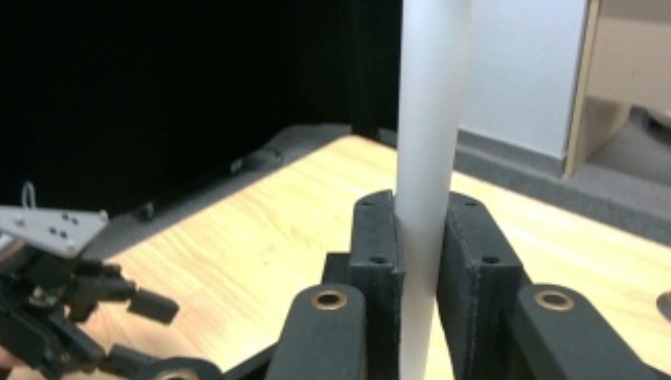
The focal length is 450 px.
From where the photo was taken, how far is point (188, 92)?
1616 millimetres

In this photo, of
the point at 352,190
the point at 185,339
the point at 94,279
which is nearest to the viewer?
the point at 94,279

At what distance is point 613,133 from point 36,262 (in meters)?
2.047

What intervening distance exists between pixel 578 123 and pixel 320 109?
103.0 cm

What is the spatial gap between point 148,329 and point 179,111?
126.5 centimetres

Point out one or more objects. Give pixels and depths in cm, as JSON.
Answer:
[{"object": "pale flat stick", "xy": [428, 146], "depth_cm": 8.3}]

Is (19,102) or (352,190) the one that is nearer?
(352,190)

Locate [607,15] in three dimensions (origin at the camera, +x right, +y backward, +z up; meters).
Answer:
(0.820, -1.295, 0.528)

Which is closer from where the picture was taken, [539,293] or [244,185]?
[539,293]

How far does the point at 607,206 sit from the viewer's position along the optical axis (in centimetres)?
144.0

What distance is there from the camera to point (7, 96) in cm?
130.3

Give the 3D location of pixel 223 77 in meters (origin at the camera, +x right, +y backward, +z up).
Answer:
(-0.398, -1.672, 0.402)

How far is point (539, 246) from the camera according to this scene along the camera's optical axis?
0.495 metres

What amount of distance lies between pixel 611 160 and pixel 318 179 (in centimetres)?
146.8

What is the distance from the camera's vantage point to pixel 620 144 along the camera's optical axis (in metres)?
1.745

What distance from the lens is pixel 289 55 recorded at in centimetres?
177.9

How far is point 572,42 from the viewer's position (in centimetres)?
139.4

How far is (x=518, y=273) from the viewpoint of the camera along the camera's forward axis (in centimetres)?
7.4
